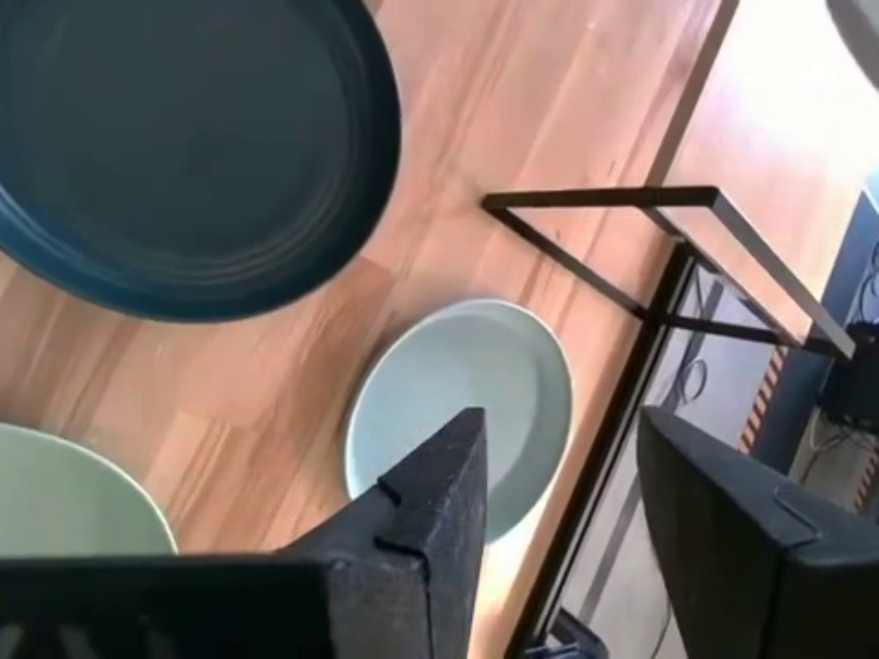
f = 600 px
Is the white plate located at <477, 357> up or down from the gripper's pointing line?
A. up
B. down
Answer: B
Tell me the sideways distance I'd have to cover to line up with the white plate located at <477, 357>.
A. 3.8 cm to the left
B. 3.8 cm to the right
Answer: A
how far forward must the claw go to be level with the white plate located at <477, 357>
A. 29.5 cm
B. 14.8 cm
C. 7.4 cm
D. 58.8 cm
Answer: A
